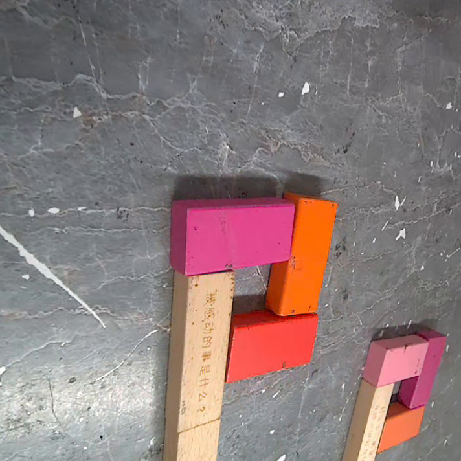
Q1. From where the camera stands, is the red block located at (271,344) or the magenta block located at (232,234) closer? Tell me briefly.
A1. It looks like the magenta block is nearer.

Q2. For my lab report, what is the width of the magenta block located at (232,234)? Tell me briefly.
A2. My estimate is 3.1 centimetres.

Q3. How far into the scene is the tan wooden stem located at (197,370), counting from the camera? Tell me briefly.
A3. Roughly 20.6 centimetres from the viewpoint.

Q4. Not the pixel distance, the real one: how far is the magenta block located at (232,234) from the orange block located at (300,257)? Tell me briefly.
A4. Estimated: 4.7 centimetres.

